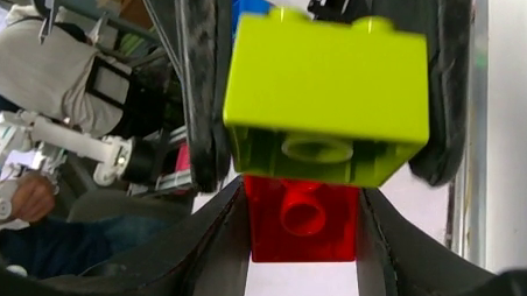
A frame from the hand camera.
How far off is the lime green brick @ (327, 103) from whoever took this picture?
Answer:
Somewhere near 7 cm.
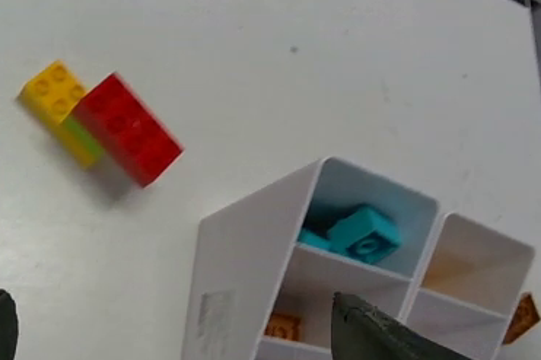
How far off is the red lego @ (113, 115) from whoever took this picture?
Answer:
Somewhere near 34 cm.
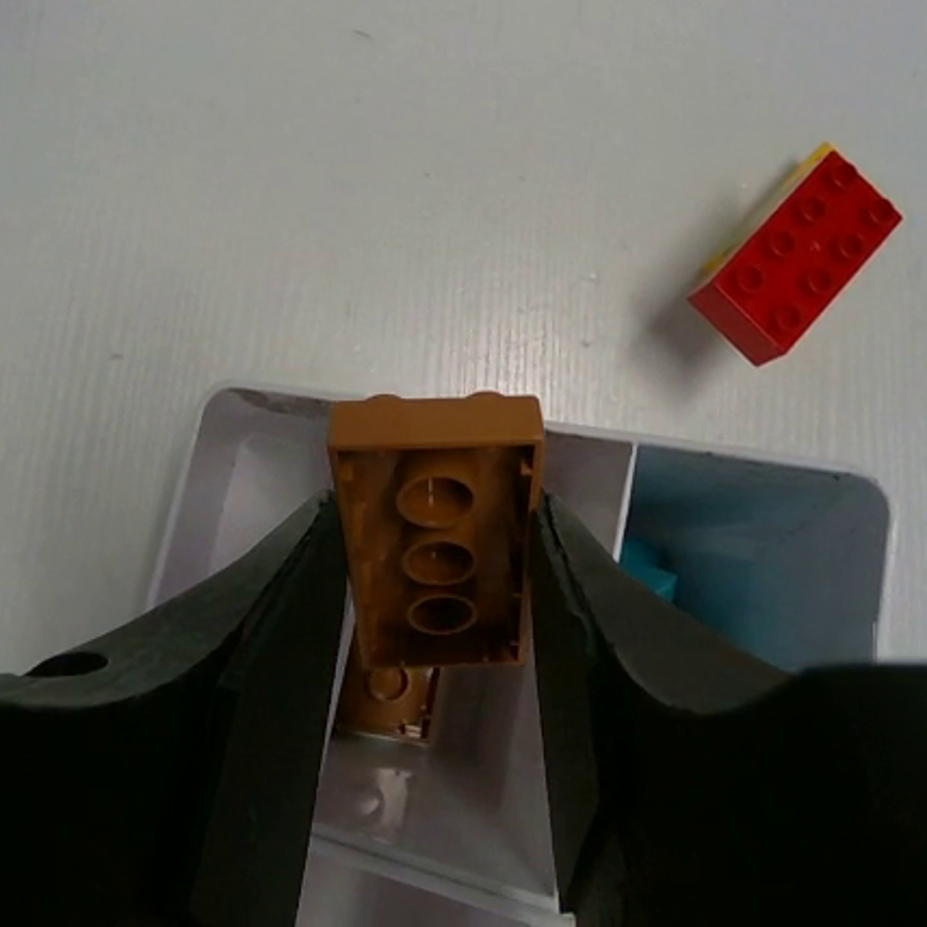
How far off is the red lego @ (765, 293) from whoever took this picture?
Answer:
Somewhere near 25 cm.
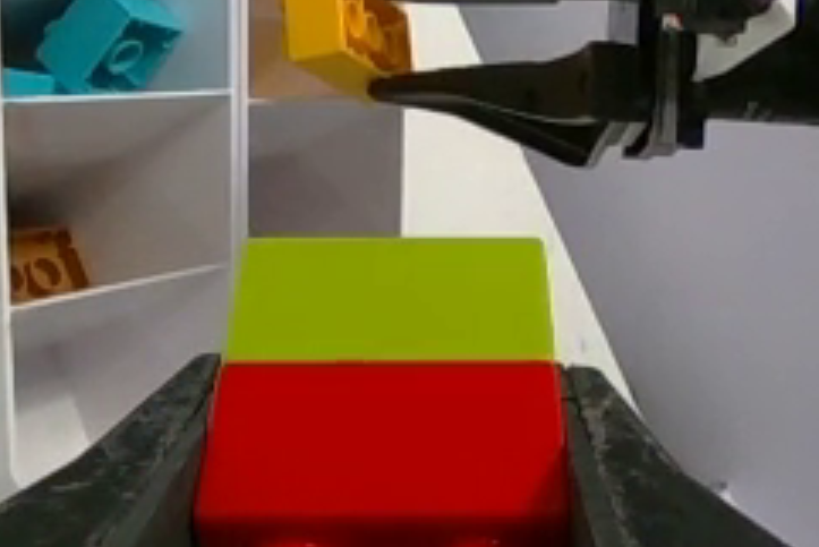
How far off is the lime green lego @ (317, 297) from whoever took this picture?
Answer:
Somewhere near 14 cm.
